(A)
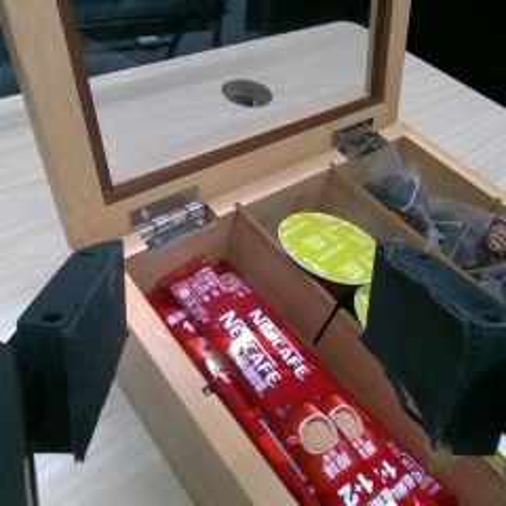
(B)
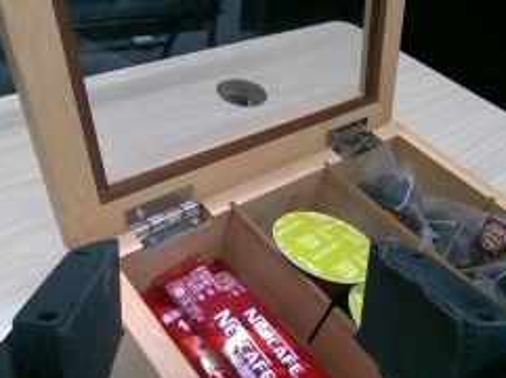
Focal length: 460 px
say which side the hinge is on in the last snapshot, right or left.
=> left
